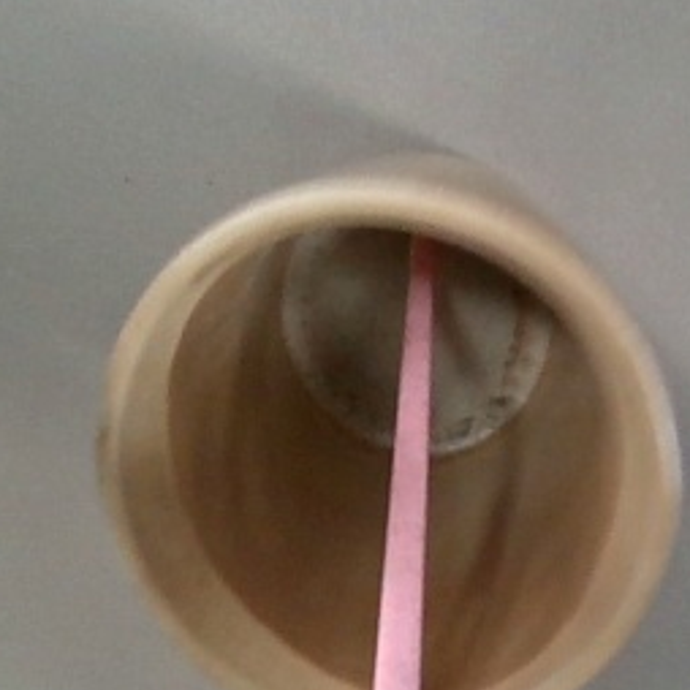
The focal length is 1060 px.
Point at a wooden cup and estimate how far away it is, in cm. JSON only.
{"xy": [533, 498], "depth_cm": 20.7}
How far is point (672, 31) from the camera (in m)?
0.24
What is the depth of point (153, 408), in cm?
15.2
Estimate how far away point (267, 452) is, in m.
0.21
